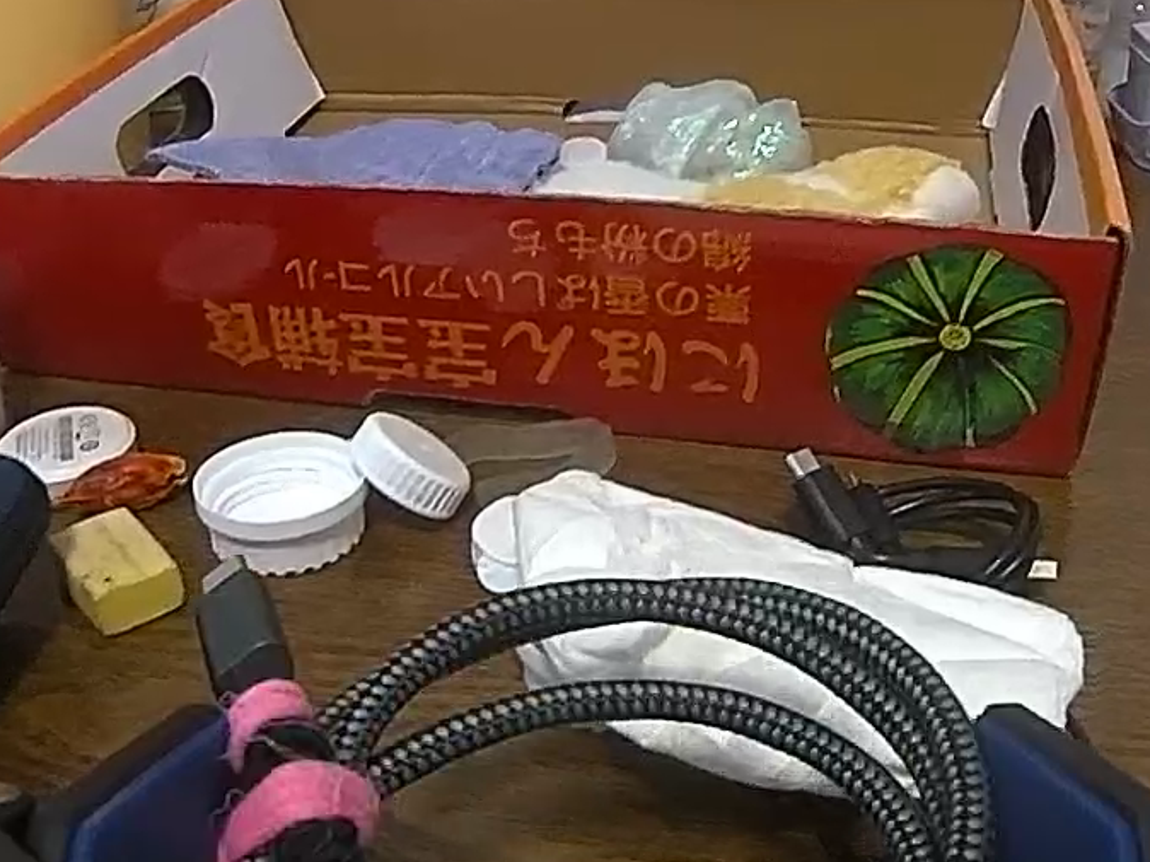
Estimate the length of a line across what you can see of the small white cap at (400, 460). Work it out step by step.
Real size ≈ 2.8 cm
Edge pixels: (357, 433), (461, 498)
Size in the image = √((461 − 357)² + (498 − 433)²) = 123 px
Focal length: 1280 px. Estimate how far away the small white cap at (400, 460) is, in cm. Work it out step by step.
Depth = focal length × real size / size in the image = 1280 × 2.8 / 123 = 29.1 cm
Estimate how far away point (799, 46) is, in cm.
48.8
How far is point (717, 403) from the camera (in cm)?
32.3
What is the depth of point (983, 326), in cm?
29.4
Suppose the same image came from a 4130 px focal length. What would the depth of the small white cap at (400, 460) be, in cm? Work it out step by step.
Depth = focal length × real size / size in the image = 4130 × 2.8 / 123 = 94.0 cm
